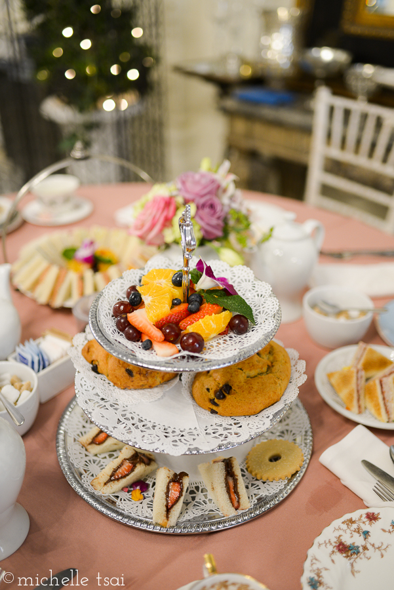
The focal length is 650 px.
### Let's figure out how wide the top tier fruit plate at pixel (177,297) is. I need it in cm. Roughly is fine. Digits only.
22

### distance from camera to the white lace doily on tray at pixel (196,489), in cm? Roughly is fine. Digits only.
81

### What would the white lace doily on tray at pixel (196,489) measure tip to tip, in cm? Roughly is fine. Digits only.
29

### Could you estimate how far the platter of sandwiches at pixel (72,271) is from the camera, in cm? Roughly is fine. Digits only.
122

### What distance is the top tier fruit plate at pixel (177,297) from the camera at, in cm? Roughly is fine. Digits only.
79

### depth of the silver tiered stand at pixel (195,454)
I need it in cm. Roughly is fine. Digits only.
75

